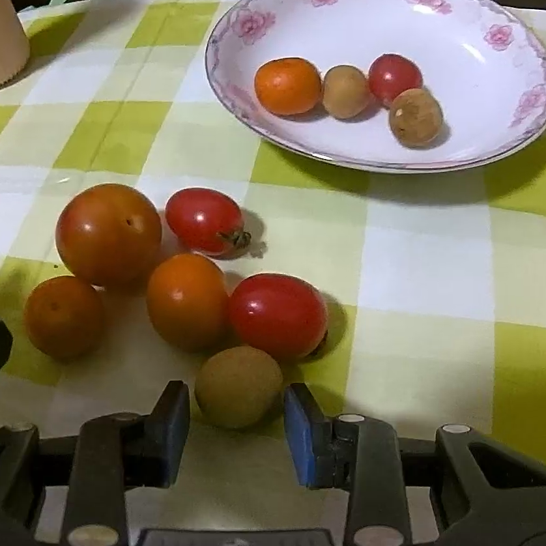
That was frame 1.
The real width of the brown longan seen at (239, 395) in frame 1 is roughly 30 mm.
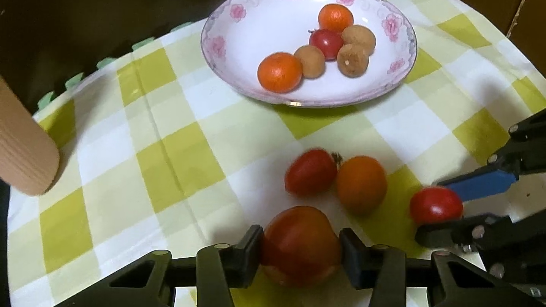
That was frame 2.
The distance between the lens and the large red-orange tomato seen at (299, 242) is 126 mm.
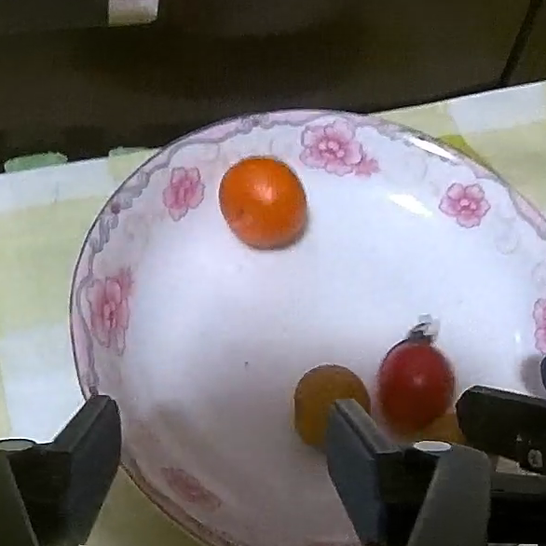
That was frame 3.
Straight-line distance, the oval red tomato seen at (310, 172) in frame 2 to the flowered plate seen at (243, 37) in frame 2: 154 mm.
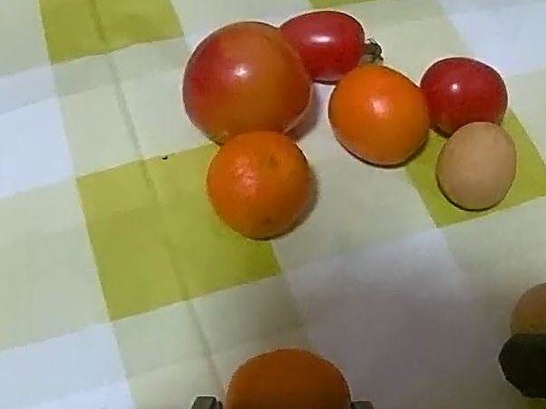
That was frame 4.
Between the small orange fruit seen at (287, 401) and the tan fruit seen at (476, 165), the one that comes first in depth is the small orange fruit.
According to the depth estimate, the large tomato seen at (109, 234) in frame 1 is 179 mm from the camera.
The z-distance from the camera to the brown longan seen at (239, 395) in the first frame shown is 153 mm.
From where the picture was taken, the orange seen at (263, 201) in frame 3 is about 247 mm away.
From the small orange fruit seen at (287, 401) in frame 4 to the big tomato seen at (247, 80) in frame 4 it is 107 mm.
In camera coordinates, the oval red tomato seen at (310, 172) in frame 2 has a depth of 168 mm.
